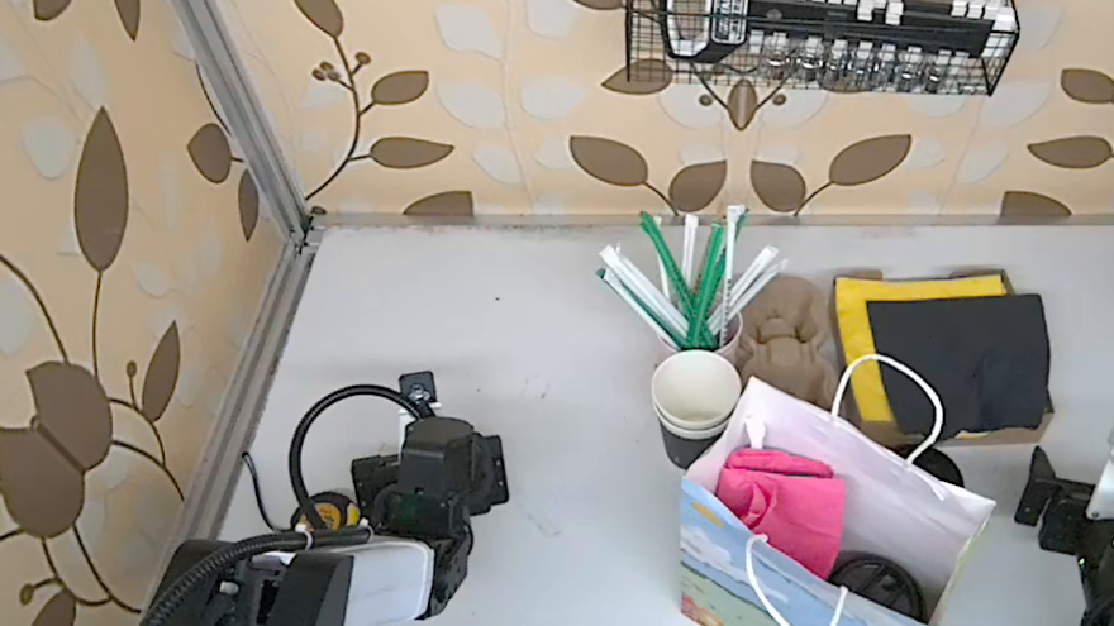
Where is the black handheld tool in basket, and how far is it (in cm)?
(712, 9), 86.0 cm
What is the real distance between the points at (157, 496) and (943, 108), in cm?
99.2
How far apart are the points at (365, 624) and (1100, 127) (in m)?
0.990
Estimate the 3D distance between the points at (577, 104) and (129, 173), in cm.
48.0
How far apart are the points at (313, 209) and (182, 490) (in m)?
0.417
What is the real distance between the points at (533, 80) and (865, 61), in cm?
41.1
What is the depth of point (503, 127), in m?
1.149
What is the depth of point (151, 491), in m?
0.972
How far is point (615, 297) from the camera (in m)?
0.912
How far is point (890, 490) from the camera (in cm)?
75.6
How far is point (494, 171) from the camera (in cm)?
120.7
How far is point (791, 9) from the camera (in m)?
0.845
